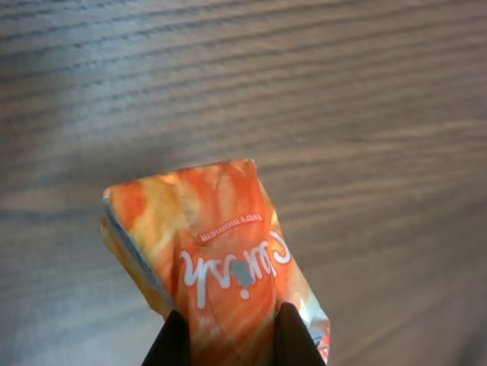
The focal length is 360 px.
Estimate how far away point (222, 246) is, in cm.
8.8
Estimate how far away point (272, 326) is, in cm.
8.0
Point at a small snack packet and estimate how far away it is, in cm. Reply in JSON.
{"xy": [195, 241], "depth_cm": 8.9}
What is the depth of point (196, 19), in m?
0.17
